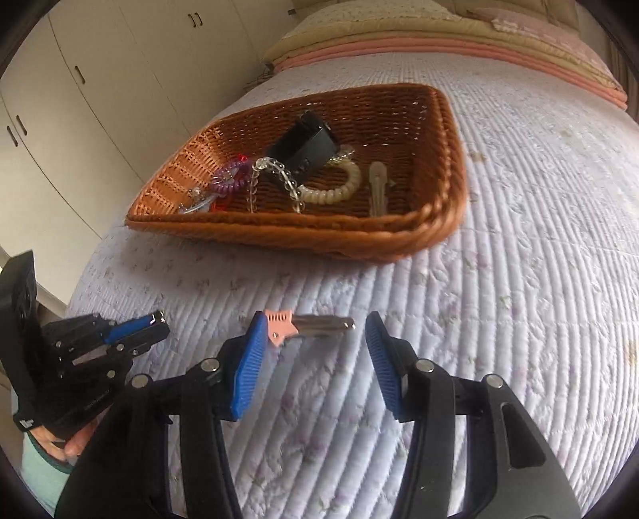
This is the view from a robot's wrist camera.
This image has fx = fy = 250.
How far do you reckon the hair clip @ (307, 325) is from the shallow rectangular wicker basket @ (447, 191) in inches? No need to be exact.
4 inches

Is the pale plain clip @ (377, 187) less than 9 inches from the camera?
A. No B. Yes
B.

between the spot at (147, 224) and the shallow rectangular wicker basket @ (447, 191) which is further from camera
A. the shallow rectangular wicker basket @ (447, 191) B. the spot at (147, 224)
B.

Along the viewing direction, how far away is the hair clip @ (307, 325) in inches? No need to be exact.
5 inches

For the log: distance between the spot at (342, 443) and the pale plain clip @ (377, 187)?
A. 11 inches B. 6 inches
B.

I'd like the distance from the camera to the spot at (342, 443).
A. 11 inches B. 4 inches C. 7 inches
B.

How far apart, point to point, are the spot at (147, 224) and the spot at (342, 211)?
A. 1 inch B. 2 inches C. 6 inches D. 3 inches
C.

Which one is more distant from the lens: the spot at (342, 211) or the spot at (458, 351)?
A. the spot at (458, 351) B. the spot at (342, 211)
B.

